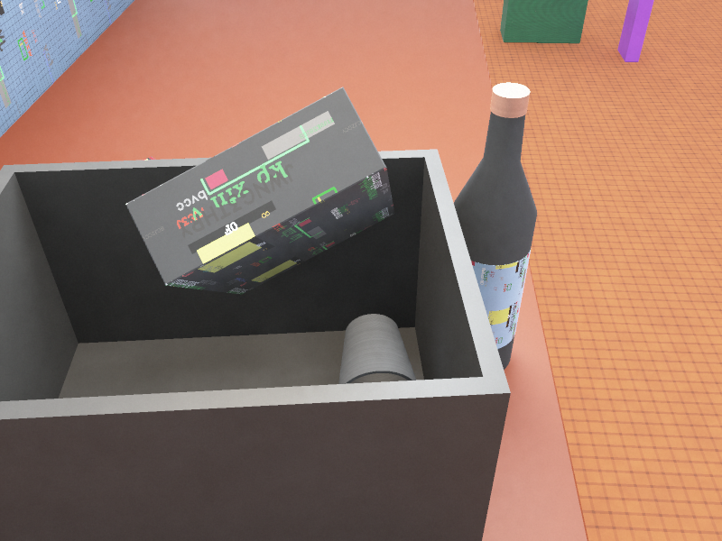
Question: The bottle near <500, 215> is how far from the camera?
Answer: Roughly 59.4 cm.

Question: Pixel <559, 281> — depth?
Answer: Roughly 206.6 cm.

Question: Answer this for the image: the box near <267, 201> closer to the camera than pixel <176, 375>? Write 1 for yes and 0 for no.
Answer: 1

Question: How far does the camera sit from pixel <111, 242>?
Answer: Roughly 67.3 cm.

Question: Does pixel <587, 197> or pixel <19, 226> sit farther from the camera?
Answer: Pixel <587, 197>.

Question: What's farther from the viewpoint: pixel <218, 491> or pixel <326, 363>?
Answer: Pixel <326, 363>.

